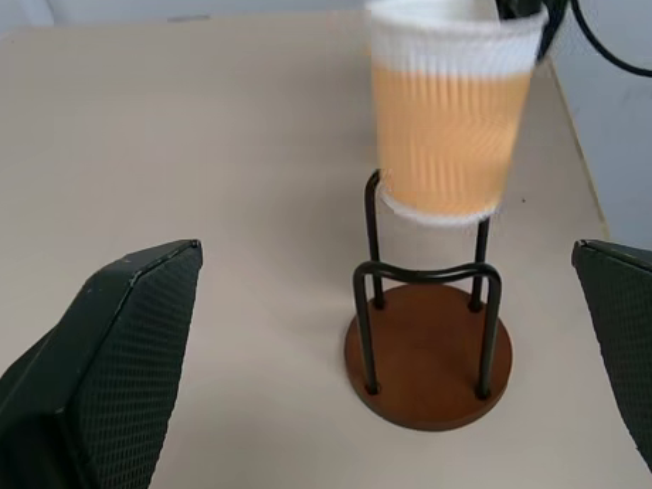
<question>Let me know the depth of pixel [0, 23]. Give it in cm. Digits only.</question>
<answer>92.2</answer>
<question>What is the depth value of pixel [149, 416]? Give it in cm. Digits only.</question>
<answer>7.8</answer>
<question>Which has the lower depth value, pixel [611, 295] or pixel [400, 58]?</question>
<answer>pixel [611, 295]</answer>
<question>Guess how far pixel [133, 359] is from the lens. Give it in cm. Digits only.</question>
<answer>7.3</answer>
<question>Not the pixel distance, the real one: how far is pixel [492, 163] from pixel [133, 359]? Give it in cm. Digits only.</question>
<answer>20.3</answer>
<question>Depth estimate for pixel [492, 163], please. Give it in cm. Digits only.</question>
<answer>24.3</answer>
